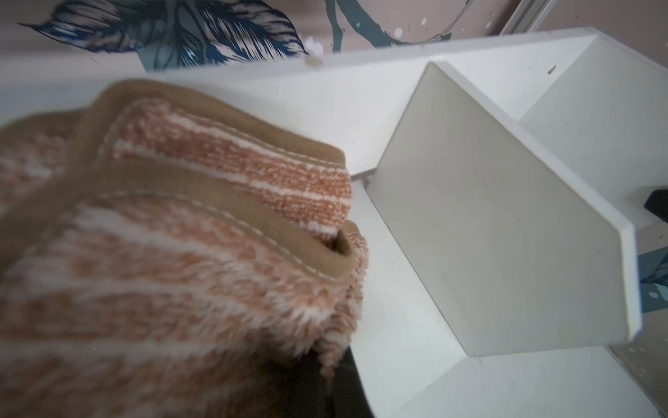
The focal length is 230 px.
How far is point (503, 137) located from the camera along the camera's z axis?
0.103m

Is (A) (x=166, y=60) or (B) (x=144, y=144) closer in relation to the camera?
(B) (x=144, y=144)

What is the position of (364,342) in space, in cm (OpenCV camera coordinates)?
(2.2, 8.4, 15.1)

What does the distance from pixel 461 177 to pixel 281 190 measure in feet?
0.325

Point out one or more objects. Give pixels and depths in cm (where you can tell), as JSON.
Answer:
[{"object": "divider", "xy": [488, 235], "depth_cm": 12.1}, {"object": "bunched cloth", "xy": [180, 235]}]

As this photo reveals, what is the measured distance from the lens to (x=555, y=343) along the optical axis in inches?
4.23

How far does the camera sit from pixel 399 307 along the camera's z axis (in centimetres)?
16.6

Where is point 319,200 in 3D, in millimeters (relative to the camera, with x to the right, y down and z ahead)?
(-4, -1, 85)

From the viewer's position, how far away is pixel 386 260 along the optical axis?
0.182 m

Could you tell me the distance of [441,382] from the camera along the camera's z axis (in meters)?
0.151

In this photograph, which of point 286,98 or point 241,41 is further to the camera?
point 241,41

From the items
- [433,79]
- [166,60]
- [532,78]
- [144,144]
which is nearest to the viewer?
[144,144]

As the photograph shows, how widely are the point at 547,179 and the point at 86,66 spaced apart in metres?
0.437

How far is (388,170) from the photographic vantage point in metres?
0.174

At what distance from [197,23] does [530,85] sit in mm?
365

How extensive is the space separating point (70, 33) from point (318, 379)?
0.397m

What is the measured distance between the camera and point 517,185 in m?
0.103

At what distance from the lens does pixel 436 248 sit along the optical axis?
15.6cm
